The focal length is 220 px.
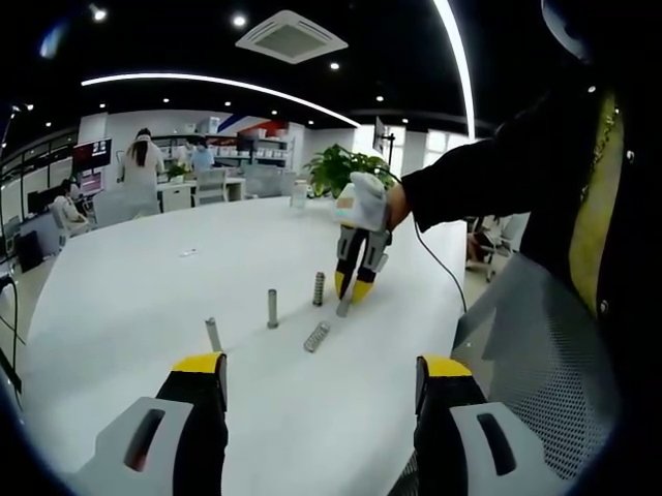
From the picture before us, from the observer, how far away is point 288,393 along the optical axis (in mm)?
196

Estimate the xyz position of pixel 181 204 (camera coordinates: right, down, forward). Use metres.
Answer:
(-1.875, -0.686, 2.337)

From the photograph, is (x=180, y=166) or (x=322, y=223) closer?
(x=322, y=223)

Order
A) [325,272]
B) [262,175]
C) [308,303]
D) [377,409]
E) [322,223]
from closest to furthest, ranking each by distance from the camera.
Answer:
[377,409], [308,303], [325,272], [322,223], [262,175]

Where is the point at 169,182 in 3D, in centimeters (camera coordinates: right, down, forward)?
(-256.6, -122.0, 275.5)

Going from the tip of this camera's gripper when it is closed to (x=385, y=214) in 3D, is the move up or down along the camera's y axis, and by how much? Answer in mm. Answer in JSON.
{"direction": "up", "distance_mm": 119}

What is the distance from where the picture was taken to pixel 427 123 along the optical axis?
4122mm

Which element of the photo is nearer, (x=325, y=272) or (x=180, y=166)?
(x=325, y=272)

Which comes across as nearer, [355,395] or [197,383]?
[197,383]

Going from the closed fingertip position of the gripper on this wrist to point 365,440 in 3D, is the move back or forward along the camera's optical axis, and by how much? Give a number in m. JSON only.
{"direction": "forward", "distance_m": 0.034}

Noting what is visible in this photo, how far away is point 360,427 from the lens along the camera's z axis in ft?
0.538

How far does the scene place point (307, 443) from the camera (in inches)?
5.64

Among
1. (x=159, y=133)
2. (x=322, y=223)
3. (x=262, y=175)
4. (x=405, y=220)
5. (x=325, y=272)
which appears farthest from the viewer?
(x=159, y=133)

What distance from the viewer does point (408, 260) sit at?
0.584m

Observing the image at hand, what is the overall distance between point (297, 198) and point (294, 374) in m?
0.948

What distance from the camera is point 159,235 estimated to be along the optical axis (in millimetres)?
573

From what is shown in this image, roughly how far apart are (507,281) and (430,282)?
211mm

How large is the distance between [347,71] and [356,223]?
13.869ft

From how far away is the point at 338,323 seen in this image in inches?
12.40

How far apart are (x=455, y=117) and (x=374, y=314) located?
5.002m

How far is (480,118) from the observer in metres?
2.789

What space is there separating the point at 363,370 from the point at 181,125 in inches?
231.15

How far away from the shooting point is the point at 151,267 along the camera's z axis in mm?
384

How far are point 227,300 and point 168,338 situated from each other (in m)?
0.125

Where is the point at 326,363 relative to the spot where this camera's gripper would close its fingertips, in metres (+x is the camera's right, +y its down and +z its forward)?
(-0.003, 0.070, 0.127)

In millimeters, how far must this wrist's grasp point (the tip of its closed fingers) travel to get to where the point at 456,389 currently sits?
70

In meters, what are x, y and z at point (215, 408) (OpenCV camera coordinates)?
(-0.044, 0.061, 0.064)
